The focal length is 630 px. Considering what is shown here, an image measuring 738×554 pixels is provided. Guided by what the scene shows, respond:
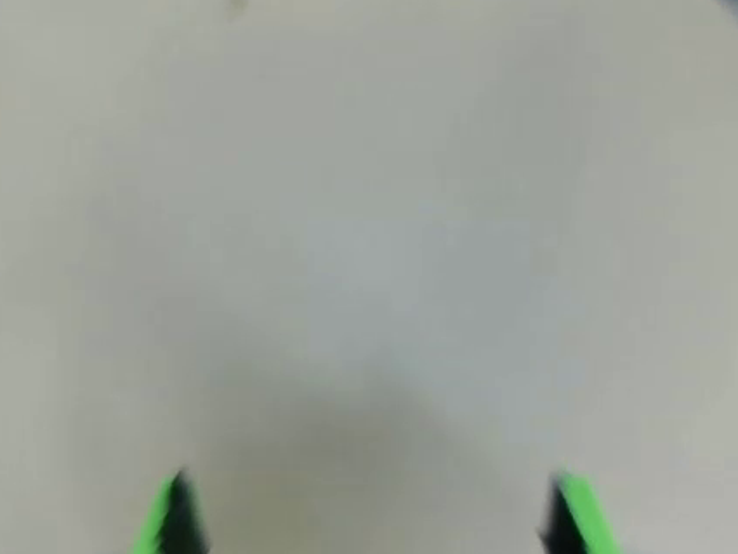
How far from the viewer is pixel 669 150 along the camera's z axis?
32.6cm

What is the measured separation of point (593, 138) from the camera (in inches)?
12.56

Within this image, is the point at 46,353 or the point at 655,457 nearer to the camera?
the point at 46,353

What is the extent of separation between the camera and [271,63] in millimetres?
297

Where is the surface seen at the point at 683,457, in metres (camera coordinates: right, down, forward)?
(0.174, 0.099, 0.310)

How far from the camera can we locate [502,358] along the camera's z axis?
0.985 ft

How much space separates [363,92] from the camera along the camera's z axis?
0.303 metres

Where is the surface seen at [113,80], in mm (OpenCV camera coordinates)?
(-126, -98, 285)

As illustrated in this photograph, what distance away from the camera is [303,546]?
27.9 cm

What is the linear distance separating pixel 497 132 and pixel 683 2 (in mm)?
171

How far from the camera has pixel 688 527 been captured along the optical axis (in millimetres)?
308

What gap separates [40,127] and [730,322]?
0.385 metres

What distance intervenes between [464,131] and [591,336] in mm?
122

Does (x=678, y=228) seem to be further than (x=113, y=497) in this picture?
Yes

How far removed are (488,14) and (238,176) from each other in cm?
16.0

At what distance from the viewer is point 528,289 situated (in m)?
0.305

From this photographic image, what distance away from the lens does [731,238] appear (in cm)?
32.7

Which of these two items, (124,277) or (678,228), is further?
(678,228)

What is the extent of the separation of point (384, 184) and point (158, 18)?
0.144m

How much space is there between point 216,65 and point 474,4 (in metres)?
0.141

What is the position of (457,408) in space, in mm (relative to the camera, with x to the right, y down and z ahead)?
(42, 63, 295)
